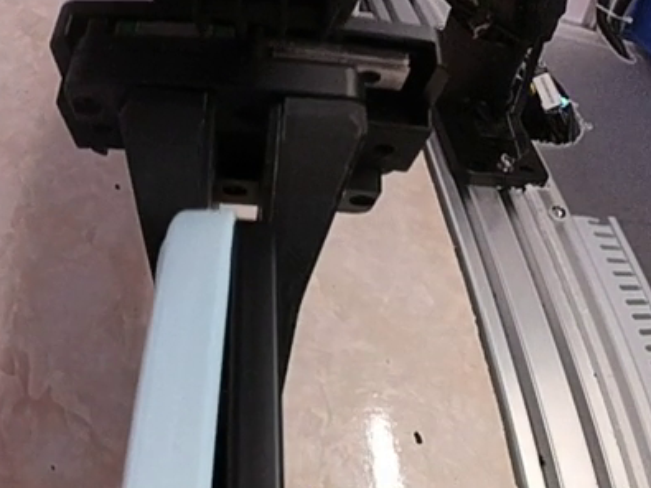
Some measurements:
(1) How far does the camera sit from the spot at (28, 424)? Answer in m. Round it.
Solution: 0.21 meters
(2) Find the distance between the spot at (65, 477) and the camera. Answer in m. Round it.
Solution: 0.20 meters
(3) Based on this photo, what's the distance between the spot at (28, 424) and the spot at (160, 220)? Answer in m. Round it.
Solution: 0.15 meters
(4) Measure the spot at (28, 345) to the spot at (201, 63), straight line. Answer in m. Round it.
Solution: 0.17 meters
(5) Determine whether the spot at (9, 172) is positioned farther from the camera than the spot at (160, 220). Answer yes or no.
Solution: yes
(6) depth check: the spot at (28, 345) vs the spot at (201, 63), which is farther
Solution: the spot at (28, 345)
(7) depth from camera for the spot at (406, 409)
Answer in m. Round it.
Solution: 0.25 meters
